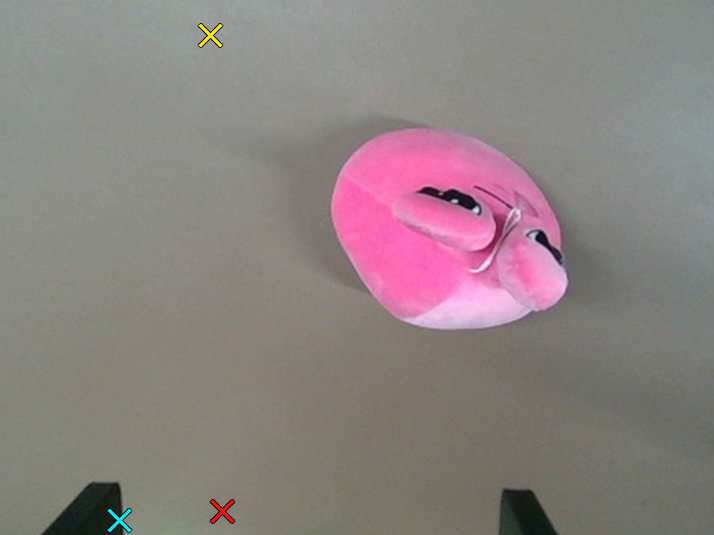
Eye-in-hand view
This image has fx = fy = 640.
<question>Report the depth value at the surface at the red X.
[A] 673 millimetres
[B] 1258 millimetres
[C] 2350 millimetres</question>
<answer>A</answer>
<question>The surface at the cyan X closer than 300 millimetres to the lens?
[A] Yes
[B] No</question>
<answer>A</answer>
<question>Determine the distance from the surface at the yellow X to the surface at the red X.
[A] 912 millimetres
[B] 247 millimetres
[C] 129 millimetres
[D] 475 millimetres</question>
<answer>D</answer>
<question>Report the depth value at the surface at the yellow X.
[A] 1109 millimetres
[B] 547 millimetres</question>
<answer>B</answer>
